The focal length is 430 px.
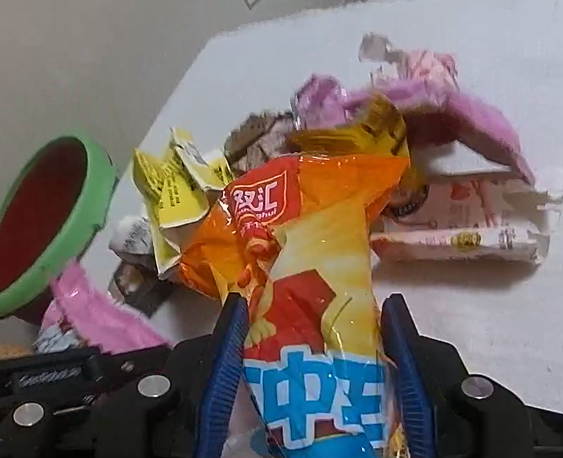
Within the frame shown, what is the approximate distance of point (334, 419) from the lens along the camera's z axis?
0.10 m

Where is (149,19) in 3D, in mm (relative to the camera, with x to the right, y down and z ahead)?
(-251, -382, 692)

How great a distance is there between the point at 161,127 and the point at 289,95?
155 mm

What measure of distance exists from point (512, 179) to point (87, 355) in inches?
8.57

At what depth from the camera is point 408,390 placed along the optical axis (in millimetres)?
85

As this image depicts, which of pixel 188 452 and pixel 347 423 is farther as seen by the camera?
pixel 347 423

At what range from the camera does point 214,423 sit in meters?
0.08

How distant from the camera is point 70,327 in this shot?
0.824 feet

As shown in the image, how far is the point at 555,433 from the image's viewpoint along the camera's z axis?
0.06 m

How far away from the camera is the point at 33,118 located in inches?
23.15

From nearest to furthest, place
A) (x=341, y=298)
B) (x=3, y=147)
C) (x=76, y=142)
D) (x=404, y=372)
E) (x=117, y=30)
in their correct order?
(x=404, y=372), (x=341, y=298), (x=76, y=142), (x=3, y=147), (x=117, y=30)

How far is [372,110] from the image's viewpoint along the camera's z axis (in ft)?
0.62

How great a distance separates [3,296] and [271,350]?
0.37 m

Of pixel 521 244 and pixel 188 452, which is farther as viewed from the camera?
pixel 521 244

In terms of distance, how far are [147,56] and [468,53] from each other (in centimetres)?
61.1

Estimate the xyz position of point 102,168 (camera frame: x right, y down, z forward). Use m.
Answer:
(-0.189, -0.060, 0.415)

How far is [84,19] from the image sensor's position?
599mm

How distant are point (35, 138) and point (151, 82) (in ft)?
0.81

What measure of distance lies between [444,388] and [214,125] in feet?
1.14

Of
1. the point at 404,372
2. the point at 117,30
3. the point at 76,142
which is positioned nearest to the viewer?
the point at 404,372

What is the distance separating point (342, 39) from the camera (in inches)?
14.40

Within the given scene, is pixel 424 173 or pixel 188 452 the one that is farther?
pixel 424 173

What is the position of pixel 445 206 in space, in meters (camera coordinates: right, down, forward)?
(0.085, -0.011, 0.209)
